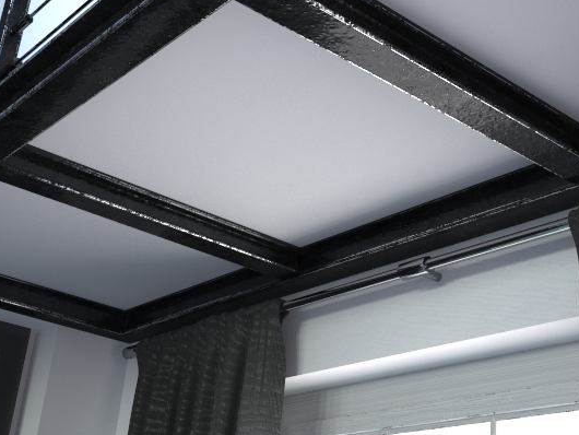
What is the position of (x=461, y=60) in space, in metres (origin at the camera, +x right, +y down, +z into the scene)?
(0.28, -0.25, 1.55)

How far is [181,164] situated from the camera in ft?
6.70

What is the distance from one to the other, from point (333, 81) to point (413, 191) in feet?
1.53

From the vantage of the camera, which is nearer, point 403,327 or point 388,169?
point 388,169

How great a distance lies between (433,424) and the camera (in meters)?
2.17

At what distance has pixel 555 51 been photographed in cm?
153

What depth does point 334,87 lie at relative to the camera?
66.7 inches

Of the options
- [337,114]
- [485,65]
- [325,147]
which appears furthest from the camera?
[325,147]

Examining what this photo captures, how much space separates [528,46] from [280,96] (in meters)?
0.46

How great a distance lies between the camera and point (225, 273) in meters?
2.66

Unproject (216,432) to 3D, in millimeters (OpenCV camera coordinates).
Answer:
(-176, 523, 2380)

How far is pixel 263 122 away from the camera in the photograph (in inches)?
72.4

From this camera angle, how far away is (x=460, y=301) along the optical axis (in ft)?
6.71

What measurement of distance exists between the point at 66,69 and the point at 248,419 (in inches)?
42.2

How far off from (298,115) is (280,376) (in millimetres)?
798

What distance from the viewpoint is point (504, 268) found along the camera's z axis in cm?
198

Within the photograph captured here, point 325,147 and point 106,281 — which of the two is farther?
point 106,281

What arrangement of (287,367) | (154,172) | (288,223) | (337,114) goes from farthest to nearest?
(287,367) > (288,223) > (154,172) > (337,114)

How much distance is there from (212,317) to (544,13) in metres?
1.43

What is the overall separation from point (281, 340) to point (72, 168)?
671 mm

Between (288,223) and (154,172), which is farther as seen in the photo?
(288,223)

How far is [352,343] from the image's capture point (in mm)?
2279

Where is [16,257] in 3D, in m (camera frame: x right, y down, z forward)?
(-0.75, 0.11, 2.69)
